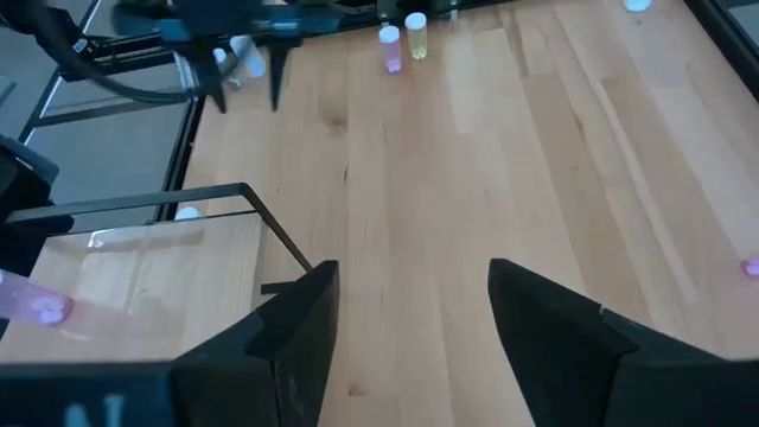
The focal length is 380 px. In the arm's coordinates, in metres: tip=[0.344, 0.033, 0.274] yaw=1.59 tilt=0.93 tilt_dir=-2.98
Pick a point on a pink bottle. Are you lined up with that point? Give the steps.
Pink bottle: at (32, 304)
Going straight down, the gripper lands at: (447, 392)
Gap right in the image ≈ -0.275 m
Gap up in the image ≈ 0.040 m
Image right, in the arm's axes = (cos(yaw), sin(yaw)) = (cos(1.59), sin(1.59)) = (-0.019, 1.000)
Image up, in the arm's axes = (-sin(yaw), cos(yaw)) = (-1.000, -0.019)
Move = gap right * image right + gap up * image up = -0.275 * (-0.019, 1.000) + 0.040 * (-1.000, -0.019) = (-0.035, -0.276) m
New position = tip + move = (0.344, 0.033) + (-0.035, -0.276) = (0.309, -0.243) m
Length of the move = sqrt((-0.035)^2 + (-0.276)^2) = 0.278 m
Lined up (within 0.02 m)? 0.278 >= 0.02, so no
